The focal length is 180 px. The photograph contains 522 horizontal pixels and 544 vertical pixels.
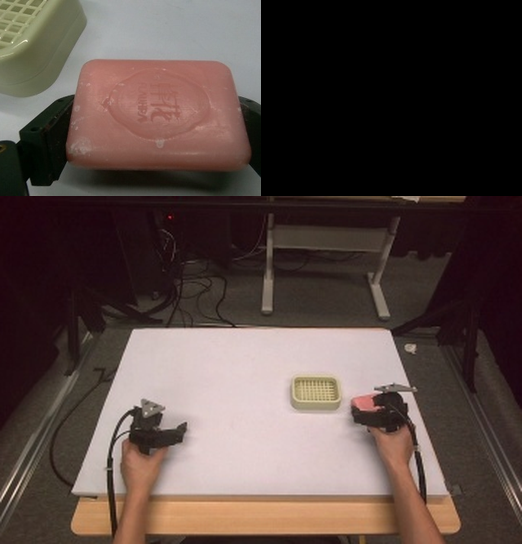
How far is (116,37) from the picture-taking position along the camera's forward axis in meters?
0.135

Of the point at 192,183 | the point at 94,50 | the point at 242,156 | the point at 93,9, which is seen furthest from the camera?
the point at 93,9

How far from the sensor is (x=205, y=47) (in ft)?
0.423

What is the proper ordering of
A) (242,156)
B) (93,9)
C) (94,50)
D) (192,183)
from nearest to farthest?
1. (242,156)
2. (192,183)
3. (94,50)
4. (93,9)

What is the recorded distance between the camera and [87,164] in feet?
0.210

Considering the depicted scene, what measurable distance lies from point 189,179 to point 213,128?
3.9 centimetres

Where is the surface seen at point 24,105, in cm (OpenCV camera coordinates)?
(-6.5, 0.4, 11.1)

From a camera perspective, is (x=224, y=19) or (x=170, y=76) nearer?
(x=170, y=76)

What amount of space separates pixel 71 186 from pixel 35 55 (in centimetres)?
7.2

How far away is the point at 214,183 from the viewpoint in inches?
3.48

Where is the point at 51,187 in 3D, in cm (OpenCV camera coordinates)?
(-3.9, 4.5, 8.9)

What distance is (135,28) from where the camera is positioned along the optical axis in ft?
0.457

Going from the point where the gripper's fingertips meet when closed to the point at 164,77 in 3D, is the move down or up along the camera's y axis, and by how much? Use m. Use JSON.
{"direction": "up", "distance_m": 0.018}

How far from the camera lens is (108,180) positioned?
0.297 ft

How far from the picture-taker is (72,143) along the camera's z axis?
0.213 feet

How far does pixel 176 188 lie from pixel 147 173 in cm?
1.6

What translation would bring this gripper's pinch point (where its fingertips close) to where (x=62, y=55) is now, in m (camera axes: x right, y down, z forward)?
(-0.058, -0.037, 0.007)

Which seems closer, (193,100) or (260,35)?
(193,100)

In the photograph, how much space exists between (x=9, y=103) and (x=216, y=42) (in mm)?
148

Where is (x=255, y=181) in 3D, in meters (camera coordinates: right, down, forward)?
(0.064, 0.043, 0.088)

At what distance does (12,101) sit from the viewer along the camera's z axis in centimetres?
11.3

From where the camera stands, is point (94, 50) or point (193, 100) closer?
point (193, 100)

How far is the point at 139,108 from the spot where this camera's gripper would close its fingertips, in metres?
0.044

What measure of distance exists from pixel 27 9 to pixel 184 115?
133 mm

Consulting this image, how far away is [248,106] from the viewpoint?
7.6 centimetres

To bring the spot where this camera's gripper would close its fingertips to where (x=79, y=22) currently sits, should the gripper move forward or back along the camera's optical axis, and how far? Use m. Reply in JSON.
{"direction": "forward", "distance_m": 0.020}
